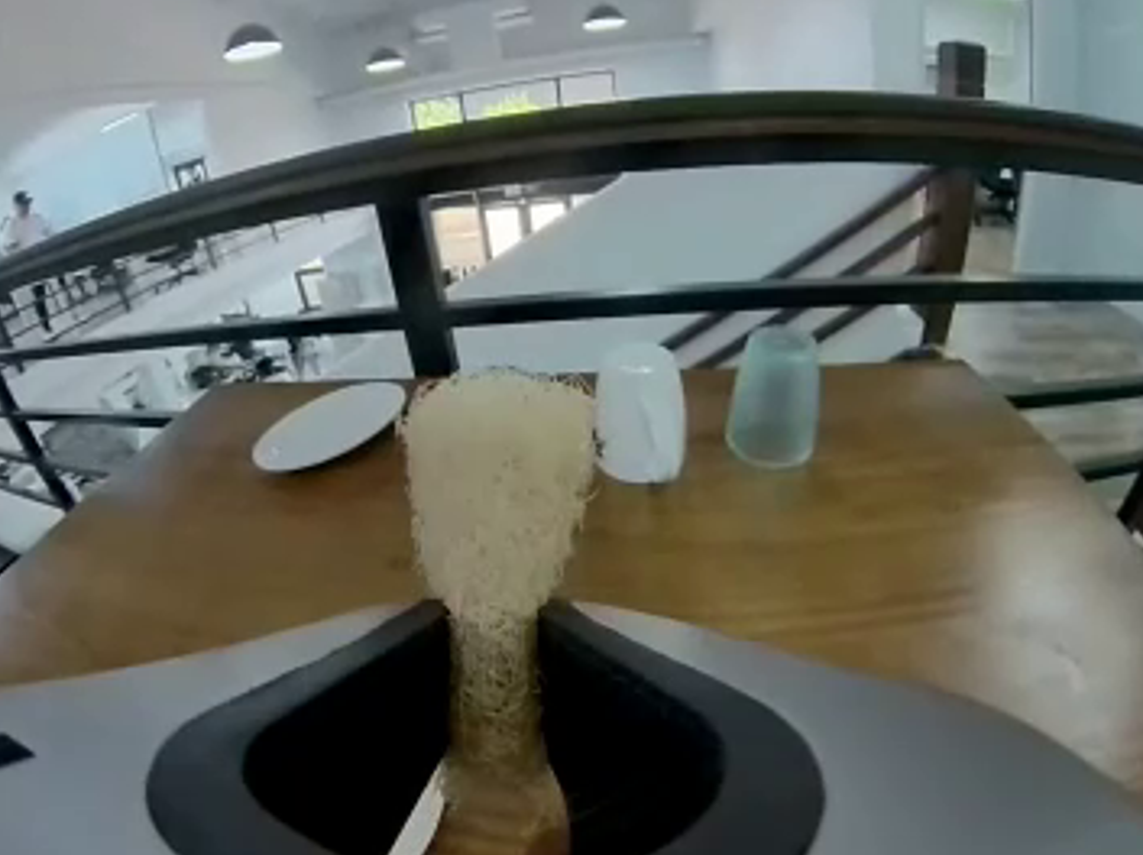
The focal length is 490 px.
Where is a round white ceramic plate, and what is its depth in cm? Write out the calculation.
Position in the image: (338, 422)
Edge pixels: (256, 463), (404, 389)
Apparent size = sqrt((404 - 256)**2 + (463 - 389)**2) = 165 px
Physical size ~ 17.5 cm
Depth = focal length * physical size / apparent size = 490 * 17.5 / 165 = 52.0 cm
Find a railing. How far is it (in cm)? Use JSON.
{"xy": [762, 134], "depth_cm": 45.9}
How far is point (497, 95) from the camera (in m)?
5.048
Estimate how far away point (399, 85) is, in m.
5.079
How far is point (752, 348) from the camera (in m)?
0.375
